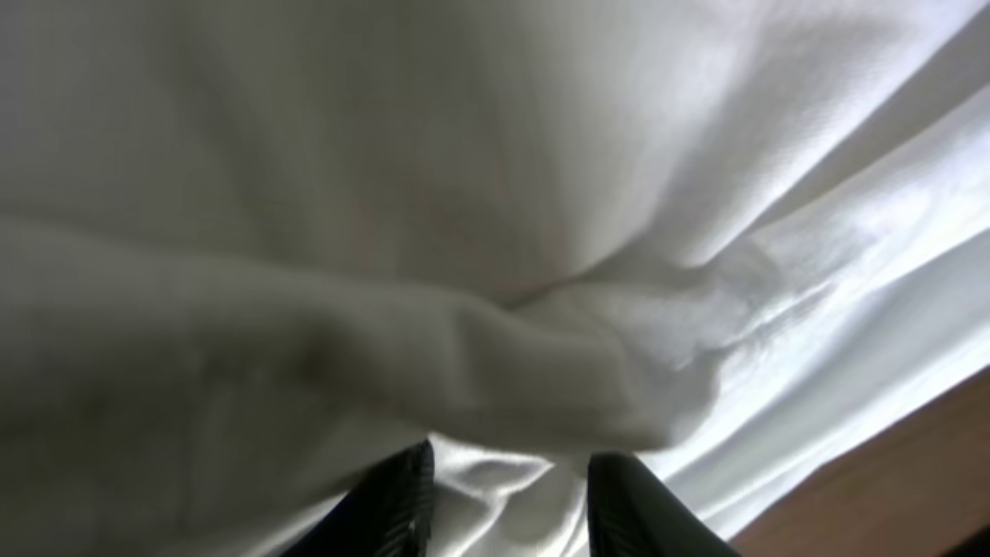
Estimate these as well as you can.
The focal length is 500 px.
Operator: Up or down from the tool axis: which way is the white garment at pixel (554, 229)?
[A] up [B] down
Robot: [A]
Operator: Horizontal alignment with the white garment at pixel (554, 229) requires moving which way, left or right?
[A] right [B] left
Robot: [A]
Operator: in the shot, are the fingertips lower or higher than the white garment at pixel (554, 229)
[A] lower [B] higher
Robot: [A]
